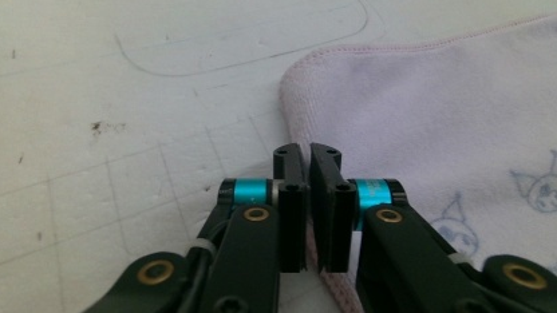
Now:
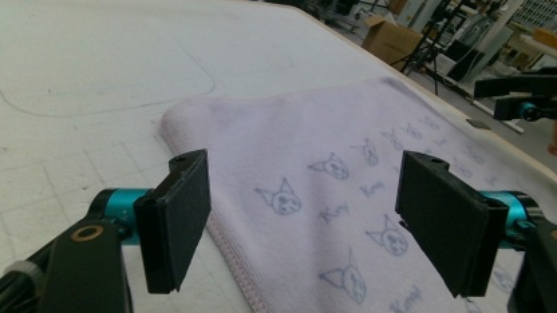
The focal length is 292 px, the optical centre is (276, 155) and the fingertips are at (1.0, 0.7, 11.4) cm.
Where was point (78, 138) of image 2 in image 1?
[199, 109]
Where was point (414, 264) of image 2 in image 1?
out of view
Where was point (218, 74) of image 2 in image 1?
out of view
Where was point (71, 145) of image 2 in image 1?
[191, 120]
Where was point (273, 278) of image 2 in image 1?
out of view
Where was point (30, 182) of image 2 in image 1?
[148, 176]
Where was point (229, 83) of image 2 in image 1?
[388, 14]
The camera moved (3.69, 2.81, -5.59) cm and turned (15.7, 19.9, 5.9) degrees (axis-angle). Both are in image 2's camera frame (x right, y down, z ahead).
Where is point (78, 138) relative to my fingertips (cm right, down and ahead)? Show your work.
Match in image 1: (199, 109)
Lens distortion: small
With the camera's turn undone = (199, 109) rotated by (-15.7, -19.9, -5.9) degrees = (73, 205)
Parallax in y = 205 - 138 = 67 px
Pixels from centre = 205 - 155 = 50 px
Depth = (focal length × move down - pixels from centre × move ahead) / parallax = (292 × 2.81 - 50 × (-5.59)) / 67 = (820.52 - (-279.5)) / 67 = 1100.02 / 67 = 16.4 cm
Right of the camera = (x - centre x) × depth / focal length = (78 - 276) × 16.4 / 292 = -11.1 cm
Down from the camera = (y - centre y) × depth / focal length = (138 - 155) × 16.4 / 292 = -1.0 cm
From the fingertips = (right, down, depth) - fingertips = (-11.1, -1.0, 16.4) - (1.0, 0.7, 11.4) = (-12.1, -1.7, 5.0) cm
Between the fingers? no
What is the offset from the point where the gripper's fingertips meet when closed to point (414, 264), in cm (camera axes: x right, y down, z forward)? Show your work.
Match in image 1: out of view, so can't triangulate
Depth ≈ 18.1 cm
Right of the camera ≈ 8.7 cm
Down from the camera ≈ 6.8 cm
From the fingertips = (right, down, depth) - fingertips = (8.7, 6.8, 18.1) - (1.0, 0.7, 11.4) = (7.7, 6.1, 6.7) cm
Between the fingers? no
